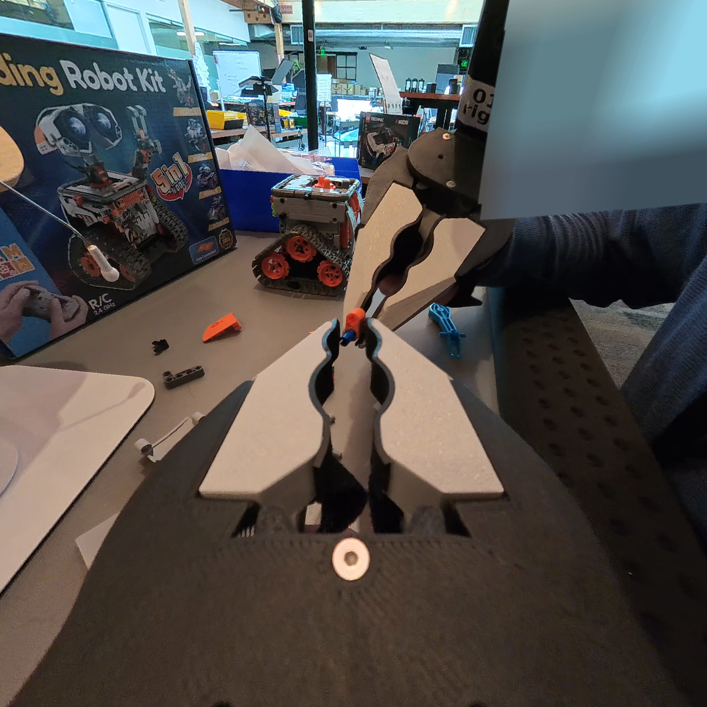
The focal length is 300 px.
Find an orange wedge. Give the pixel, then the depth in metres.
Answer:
(221, 326), 0.314 metres

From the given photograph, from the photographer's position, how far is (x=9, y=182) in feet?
0.611

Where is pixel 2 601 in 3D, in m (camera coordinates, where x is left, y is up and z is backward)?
(0.176, -0.124, -0.149)

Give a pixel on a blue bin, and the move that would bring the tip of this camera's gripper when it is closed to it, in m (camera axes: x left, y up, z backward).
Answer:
(249, 199), offset (0.184, 0.256, -0.370)

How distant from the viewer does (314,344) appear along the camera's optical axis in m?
0.112

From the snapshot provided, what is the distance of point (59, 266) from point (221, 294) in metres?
0.150

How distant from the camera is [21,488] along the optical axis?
18.8 cm

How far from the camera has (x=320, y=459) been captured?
0.230ft

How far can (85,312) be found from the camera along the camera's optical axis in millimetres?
317

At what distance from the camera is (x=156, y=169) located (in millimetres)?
349

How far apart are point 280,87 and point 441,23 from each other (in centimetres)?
407.5

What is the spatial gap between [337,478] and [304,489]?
0.136 m

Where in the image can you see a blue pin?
(346, 338)

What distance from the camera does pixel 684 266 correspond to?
0.278 m

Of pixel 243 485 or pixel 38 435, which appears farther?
pixel 38 435

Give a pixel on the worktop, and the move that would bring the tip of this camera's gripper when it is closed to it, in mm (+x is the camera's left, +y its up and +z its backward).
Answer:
[214, 291], offset (184, 67, -240)

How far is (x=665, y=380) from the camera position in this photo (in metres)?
0.223

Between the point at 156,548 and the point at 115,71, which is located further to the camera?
the point at 115,71

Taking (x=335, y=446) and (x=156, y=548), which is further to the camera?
(x=335, y=446)

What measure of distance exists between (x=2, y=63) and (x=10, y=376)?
24.6cm

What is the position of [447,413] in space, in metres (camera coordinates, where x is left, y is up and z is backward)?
(-0.026, -0.017, -0.082)
